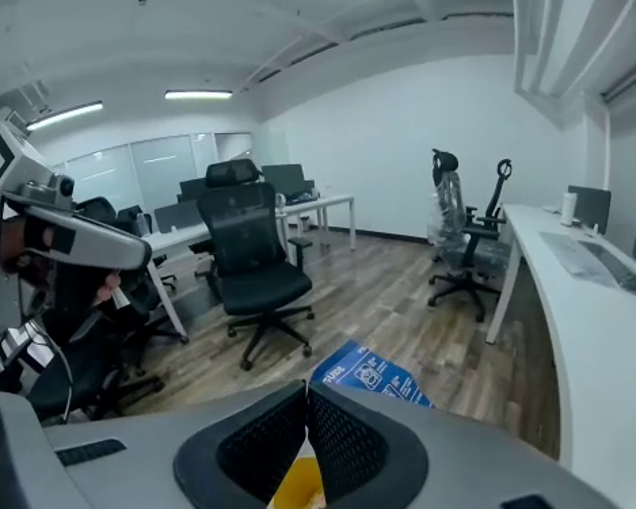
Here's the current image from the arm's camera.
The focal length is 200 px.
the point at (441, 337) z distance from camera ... 1.14 m.
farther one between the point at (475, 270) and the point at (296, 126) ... The point at (296, 126).
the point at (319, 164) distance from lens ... 3.55 m.
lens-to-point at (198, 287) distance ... 2.21 m.
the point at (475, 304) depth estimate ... 1.40 m.
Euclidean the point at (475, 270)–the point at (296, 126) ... 3.72 m.
